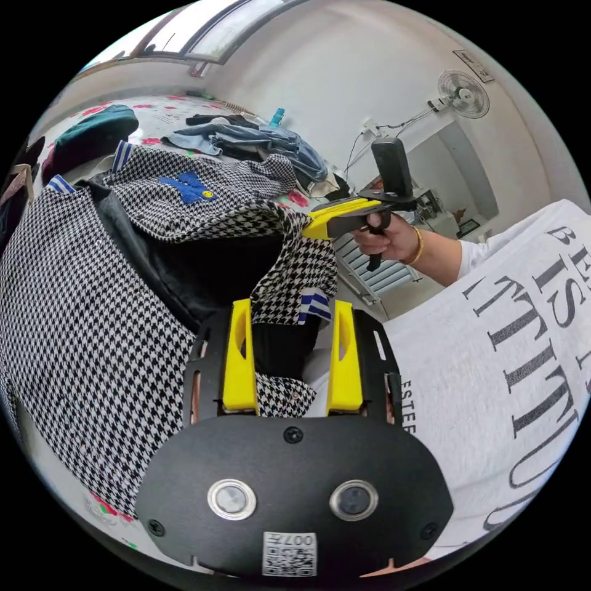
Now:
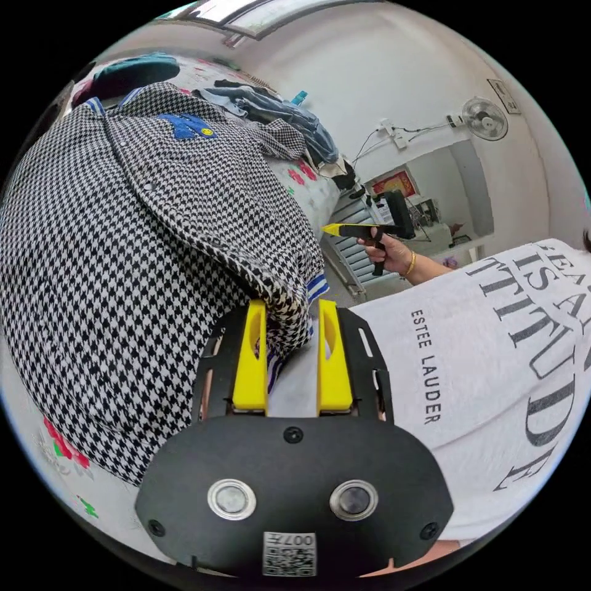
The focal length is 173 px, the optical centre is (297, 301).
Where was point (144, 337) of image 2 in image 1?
[145, 438]
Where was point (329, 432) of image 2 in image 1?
on the gripper
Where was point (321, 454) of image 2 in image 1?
on the gripper
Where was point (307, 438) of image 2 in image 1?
on the gripper
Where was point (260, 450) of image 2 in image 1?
on the gripper
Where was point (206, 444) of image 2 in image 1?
on the gripper
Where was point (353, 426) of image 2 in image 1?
on the gripper
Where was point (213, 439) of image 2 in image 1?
on the gripper
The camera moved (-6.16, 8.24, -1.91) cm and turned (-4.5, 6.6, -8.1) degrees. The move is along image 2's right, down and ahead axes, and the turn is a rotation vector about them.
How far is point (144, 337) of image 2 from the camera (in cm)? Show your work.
In image 1: (145, 438)
Lens distortion: too large to triangulate
Depth ≈ 11.0 cm
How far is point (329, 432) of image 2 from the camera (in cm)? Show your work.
In image 1: it moves with the camera, so can't triangulate
Depth ≈ 4.6 cm
